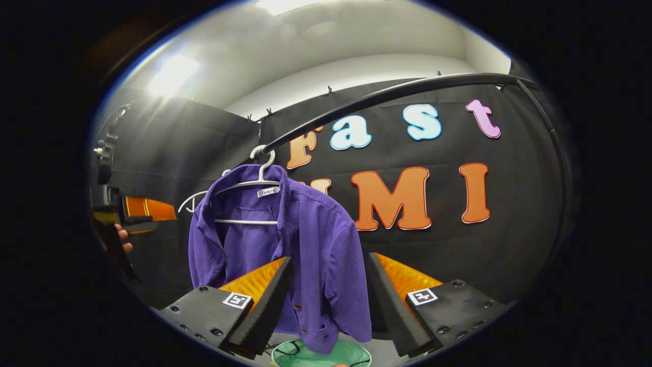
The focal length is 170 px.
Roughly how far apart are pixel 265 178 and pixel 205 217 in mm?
176

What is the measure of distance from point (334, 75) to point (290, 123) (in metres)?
0.906

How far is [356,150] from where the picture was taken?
803 millimetres

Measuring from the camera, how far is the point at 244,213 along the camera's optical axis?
354mm

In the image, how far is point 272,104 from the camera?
1.664 meters

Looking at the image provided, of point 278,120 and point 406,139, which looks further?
point 278,120

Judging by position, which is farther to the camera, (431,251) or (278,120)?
(278,120)

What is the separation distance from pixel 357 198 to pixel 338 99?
2.343ft

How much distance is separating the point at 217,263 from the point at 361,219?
2.047ft

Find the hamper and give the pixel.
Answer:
(321, 359)

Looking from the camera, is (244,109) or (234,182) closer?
(234,182)

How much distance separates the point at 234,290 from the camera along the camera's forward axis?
0.244 ft

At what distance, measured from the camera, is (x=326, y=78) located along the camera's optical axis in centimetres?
136.4

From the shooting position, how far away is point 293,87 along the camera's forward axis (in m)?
1.560

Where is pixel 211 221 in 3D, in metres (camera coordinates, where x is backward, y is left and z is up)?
(-0.298, 0.266, -0.088)

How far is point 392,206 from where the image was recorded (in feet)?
2.223

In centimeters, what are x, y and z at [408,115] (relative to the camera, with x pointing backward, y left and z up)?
(-68.1, -41.5, 41.6)

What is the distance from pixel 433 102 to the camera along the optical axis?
61.3 cm
